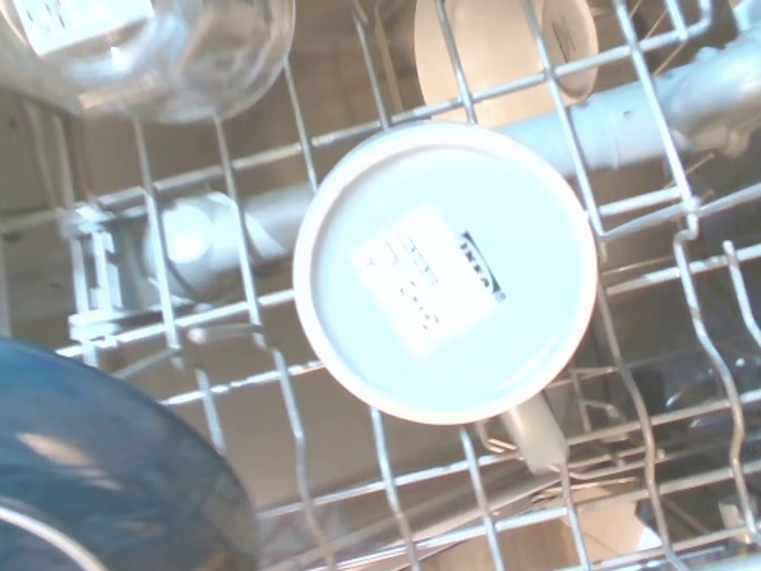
Input: With sorted(objs, key=lambda o: -o.x), would the dark blue bowl at [49, 523] appear after or before a detection at the image's centre column?
Output: after
Input: Does hugging the right side of the frame give more or less clearance from the dark blue bowl at [49, 523] than hugging the left side?
Output: more
